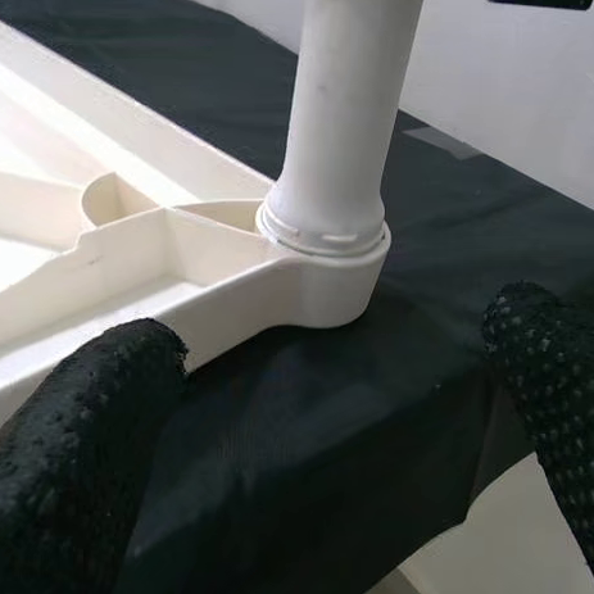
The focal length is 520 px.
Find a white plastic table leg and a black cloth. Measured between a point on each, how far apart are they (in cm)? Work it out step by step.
White plastic table leg: at (322, 207), depth ≈ 20.1 cm
Black cloth: at (320, 450), depth ≈ 19.1 cm
Gap in the image plane ≈ 9.1 cm
Depth gap = 20.1 − 19.1 = 1.0 cm
Total distance = √(gap in the image plane² + depth gap²) = √(9.1² + 1.0²) = 9.2 cm
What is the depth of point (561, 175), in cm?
44.9
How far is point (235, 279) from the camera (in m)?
0.192
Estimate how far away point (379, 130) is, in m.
0.194
